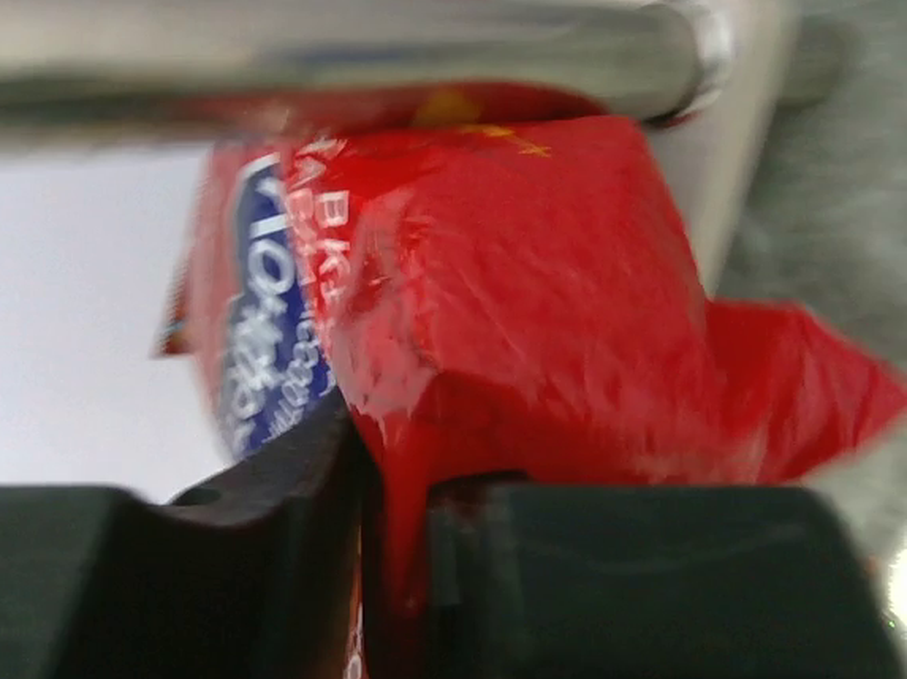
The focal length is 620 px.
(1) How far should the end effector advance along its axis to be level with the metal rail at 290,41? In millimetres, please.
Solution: The metal rail at 290,41: 10 millimetres.
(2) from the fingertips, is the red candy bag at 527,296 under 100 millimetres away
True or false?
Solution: True
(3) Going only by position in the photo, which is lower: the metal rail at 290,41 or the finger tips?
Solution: The finger tips are lower in the photo.
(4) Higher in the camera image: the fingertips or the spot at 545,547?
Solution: The fingertips are higher in the camera image.
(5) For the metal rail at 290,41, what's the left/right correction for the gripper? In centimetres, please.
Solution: Approximately 1.3 centimetres left.
